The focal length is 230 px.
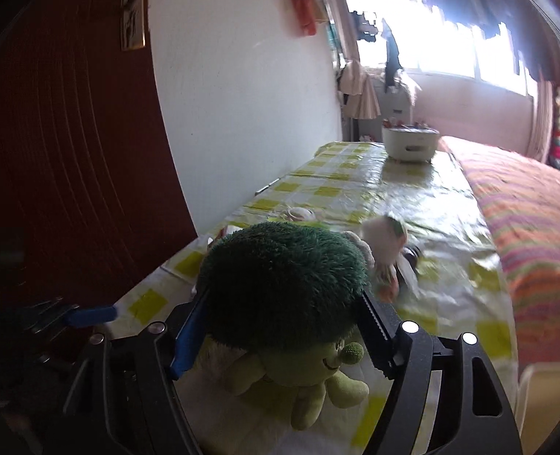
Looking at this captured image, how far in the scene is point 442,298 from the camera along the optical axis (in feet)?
0.76

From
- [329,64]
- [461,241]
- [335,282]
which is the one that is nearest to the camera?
[335,282]

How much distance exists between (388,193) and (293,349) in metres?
0.52

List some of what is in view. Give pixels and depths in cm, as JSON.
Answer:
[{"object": "broccoli plush", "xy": [284, 298], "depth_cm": 9.0}]

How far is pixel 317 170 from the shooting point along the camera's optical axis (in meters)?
0.73

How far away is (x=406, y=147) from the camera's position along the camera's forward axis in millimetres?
650

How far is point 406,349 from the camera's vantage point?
0.197 feet

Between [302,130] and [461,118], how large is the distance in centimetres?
217.1

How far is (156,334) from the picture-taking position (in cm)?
6.5

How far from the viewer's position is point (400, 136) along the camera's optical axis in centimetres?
65.4

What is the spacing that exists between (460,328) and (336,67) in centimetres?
183.1

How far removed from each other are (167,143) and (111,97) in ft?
0.48

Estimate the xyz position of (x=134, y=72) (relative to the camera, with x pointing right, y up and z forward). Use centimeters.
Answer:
(-25.2, 26.6, 25.4)

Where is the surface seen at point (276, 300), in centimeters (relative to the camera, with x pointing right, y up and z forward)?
(-0.1, -3.1, 9.1)

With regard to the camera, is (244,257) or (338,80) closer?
(244,257)

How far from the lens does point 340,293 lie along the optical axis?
9.3cm

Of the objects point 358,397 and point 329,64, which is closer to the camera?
point 358,397

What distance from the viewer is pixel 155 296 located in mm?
317
